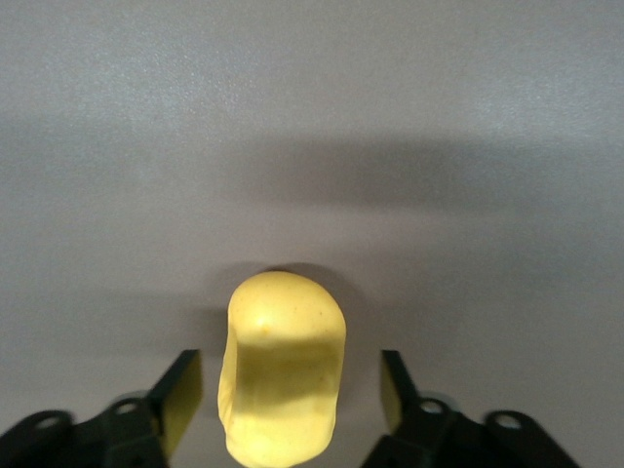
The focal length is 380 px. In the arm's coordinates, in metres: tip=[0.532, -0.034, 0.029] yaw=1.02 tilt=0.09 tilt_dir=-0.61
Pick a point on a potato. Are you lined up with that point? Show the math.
Potato: at (282, 380)
Spot straight below the gripper: (291, 381)
Offset right in the image ≈ -0.003 m
Offset up in the image ≈ 0.005 m
Image right, in the arm's axes = (cos(yaw), sin(yaw)) = (cos(1.02), sin(1.02)) = (0.523, 0.852)
Image up, in the arm's axes = (-sin(yaw), cos(yaw)) = (-0.852, 0.523)
Move = offset right × image right + offset up × image up = -0.003 × (0.523, 0.852) + 0.005 × (-0.852, 0.523) = (-0.006, 0.000) m
New position = tip + move = (0.532, -0.034) + (-0.006, 0.000) = (0.526, -0.034) m
Distance to move = √((-0.006)² + 0.000²) = 0.006 m
Lined up (within 0.02 m)? 0.006 < 0.02, so yes
